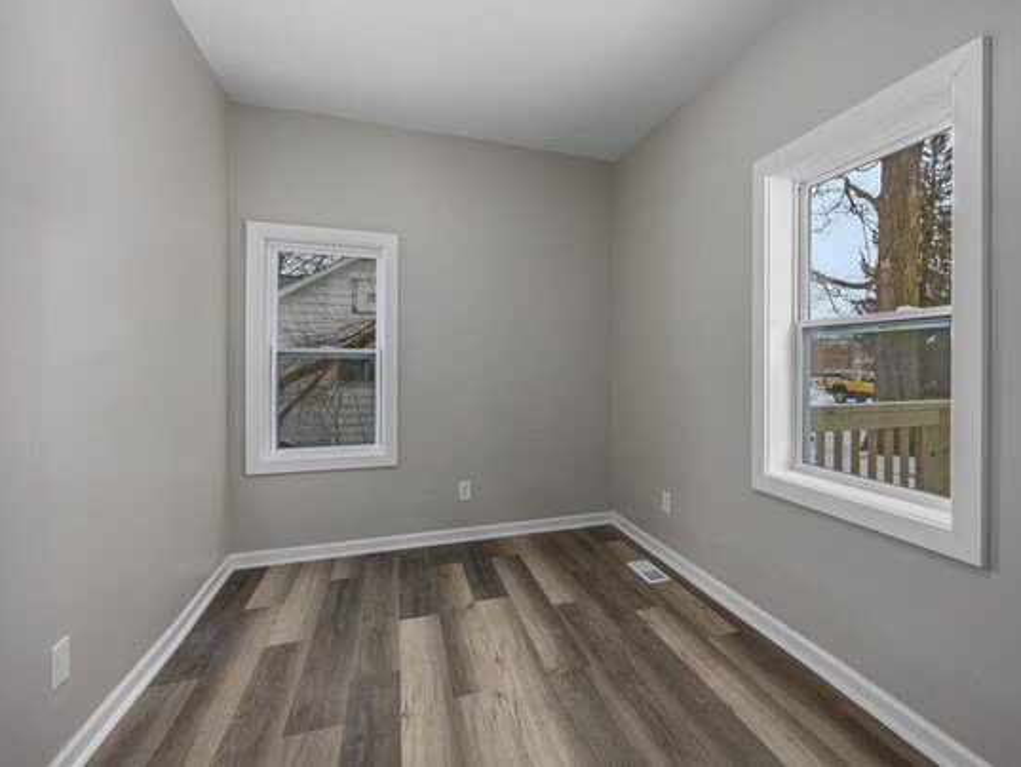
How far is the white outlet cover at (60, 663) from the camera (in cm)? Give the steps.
Edges: (61, 637), (60, 687)
Real size ≈ 14.3 cm
Size in the image = √((61 - 60)² + (687 - 637)²) = 50 px
Focal length ≈ 520 px
Distance from the camera = focal length × real size / size in the image = 520 × 14.3 / 50 = 148.7 cm
